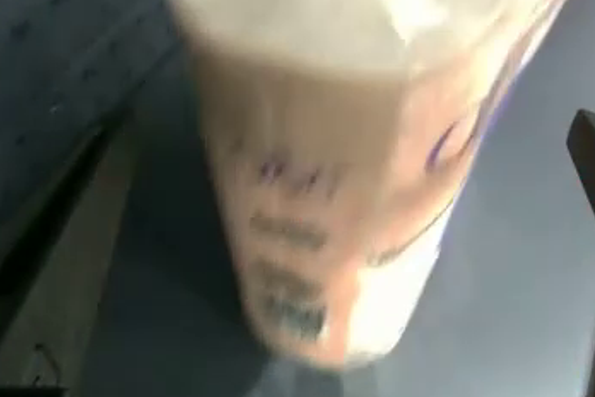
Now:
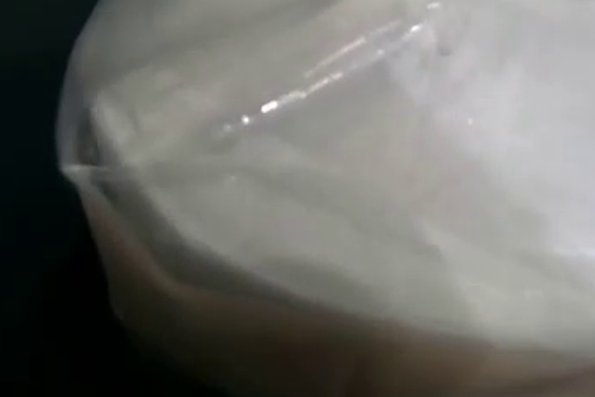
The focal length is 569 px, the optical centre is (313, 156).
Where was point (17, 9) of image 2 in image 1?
hidden
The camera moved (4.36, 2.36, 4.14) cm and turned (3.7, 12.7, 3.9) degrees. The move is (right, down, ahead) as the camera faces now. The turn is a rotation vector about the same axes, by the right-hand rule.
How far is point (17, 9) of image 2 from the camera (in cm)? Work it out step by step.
Match in image 1: hidden, so can't triangulate
Depth ≈ 34.9 cm
